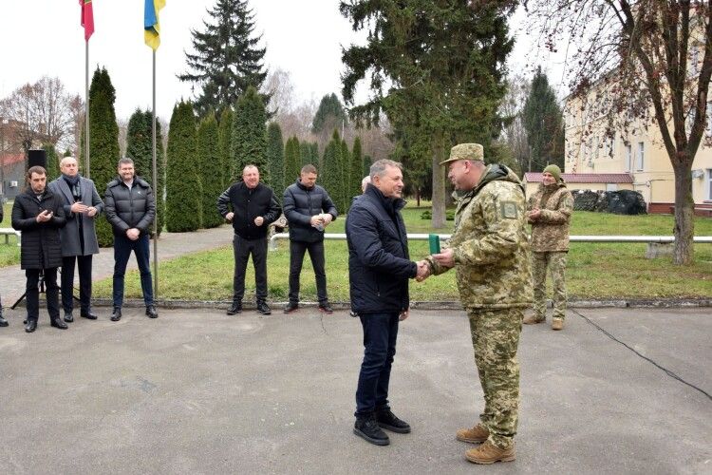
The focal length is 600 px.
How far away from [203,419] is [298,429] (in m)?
0.75

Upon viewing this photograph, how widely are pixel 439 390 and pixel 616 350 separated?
244 cm

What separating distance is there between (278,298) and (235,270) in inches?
36.7

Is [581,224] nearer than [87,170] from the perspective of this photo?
No

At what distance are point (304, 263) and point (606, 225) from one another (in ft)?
55.3

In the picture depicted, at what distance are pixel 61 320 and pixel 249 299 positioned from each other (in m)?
2.49

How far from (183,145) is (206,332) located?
16294mm

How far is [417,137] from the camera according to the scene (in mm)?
23078

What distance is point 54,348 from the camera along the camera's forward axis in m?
6.44

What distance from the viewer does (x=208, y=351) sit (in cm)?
637

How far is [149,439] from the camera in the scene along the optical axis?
4086 millimetres

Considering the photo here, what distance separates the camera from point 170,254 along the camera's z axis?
15.3m

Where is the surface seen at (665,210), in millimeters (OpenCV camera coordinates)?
(18224, -1591, 35188)

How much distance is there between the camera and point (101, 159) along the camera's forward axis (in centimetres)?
1644

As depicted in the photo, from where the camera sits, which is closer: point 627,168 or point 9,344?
point 9,344

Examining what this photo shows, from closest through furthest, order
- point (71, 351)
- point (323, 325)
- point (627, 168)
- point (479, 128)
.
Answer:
point (71, 351)
point (323, 325)
point (479, 128)
point (627, 168)

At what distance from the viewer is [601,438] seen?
13.5 ft

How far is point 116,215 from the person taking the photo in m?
7.88

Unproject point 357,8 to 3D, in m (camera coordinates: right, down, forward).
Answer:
(0.06, -9.25, 24.14)

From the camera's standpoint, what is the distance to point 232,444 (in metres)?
4.02

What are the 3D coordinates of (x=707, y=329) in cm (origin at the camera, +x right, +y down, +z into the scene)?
(427, 111, 726)

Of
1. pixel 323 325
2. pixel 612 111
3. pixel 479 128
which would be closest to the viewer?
pixel 323 325

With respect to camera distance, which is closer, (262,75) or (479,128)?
(479,128)
